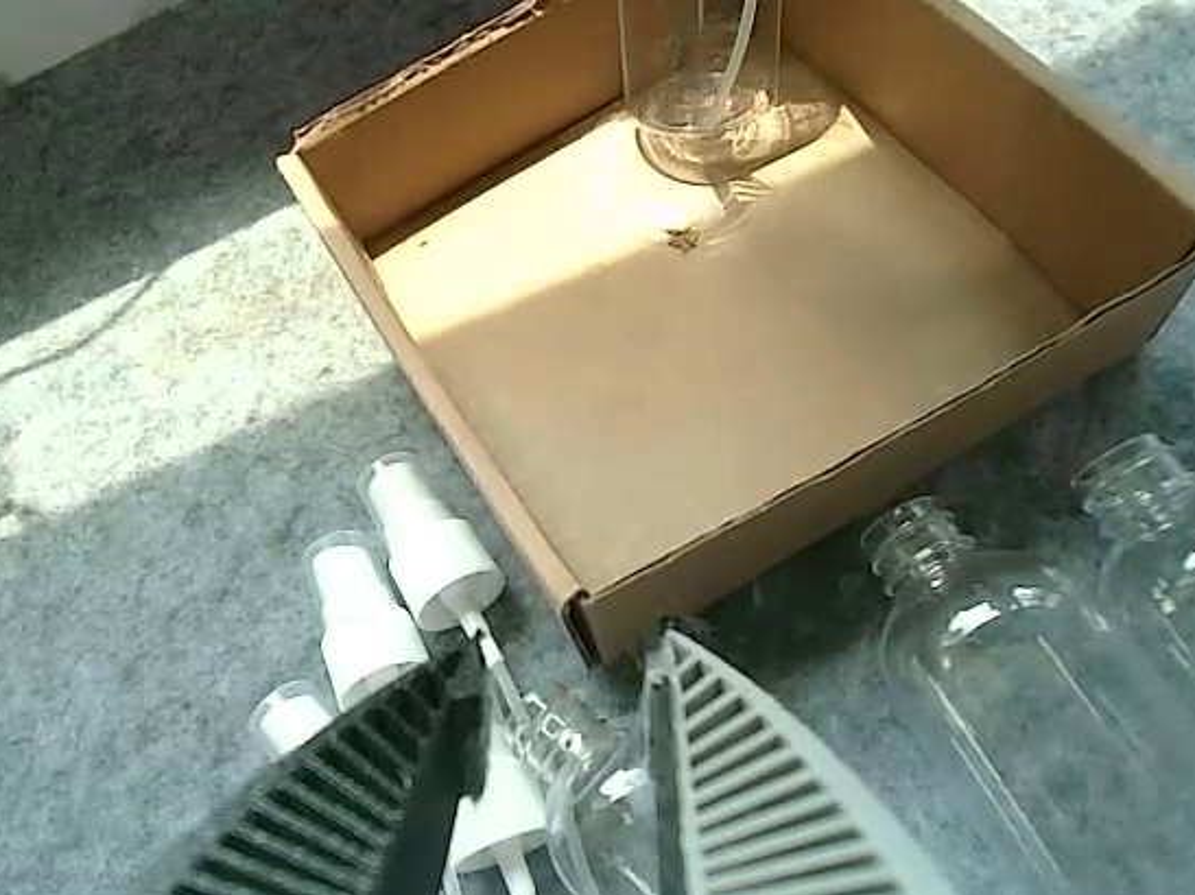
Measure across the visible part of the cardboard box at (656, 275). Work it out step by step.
Real span: about 15.5 cm
Edge pixels: (430, 411), (1028, 54)
Span in the image = sqrt((1028 - 430)^2 + (411 - 54)^2) = 696 px
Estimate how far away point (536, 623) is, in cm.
23.2
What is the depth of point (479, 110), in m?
0.277
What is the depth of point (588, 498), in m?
0.240
